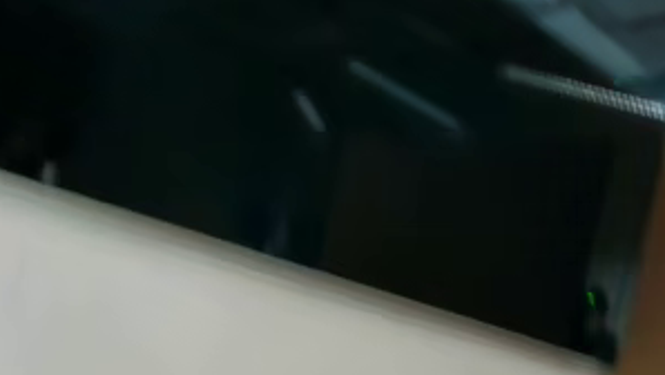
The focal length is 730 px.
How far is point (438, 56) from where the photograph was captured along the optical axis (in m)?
0.980

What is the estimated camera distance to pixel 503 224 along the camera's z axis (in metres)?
1.049

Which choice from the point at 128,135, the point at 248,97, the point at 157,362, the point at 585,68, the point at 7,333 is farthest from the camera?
the point at 585,68

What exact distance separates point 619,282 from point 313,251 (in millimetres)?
620

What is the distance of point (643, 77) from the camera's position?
1.138 metres

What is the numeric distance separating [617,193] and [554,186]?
0.168 m

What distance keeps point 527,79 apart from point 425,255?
0.323m

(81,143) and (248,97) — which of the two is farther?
(248,97)

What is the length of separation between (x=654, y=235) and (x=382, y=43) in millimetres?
569

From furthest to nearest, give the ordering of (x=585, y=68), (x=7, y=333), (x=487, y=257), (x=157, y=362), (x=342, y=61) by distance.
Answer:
(x=585, y=68), (x=487, y=257), (x=342, y=61), (x=157, y=362), (x=7, y=333)

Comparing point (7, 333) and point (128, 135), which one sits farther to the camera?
point (128, 135)

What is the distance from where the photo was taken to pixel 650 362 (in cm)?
107.1

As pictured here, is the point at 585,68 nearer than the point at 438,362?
No

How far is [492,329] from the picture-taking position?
3.263 feet

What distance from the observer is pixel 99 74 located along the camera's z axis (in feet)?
2.378

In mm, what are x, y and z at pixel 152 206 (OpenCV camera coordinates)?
(-173, 20, 719)

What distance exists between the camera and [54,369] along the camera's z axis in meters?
0.632

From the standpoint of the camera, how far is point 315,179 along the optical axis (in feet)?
2.839

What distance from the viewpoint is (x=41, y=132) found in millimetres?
689

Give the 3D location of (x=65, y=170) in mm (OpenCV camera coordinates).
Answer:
(-247, -14, 700)

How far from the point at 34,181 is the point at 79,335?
0.139m

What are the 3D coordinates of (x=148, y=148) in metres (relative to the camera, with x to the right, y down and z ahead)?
(-0.183, -0.037, 0.749)

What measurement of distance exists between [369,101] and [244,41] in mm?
181
